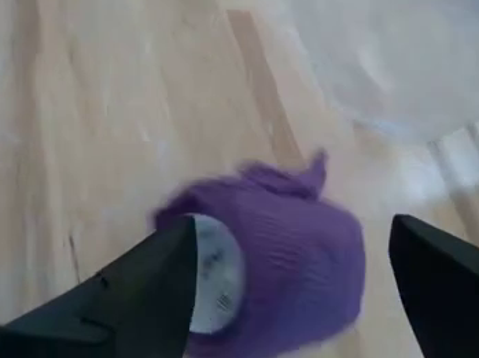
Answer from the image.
How far must the end effector travel sideways and vertically to aim directly at the small compact roll at (276, 275)? (Unit: cm)
=> 0.5 to the left / 0.7 down
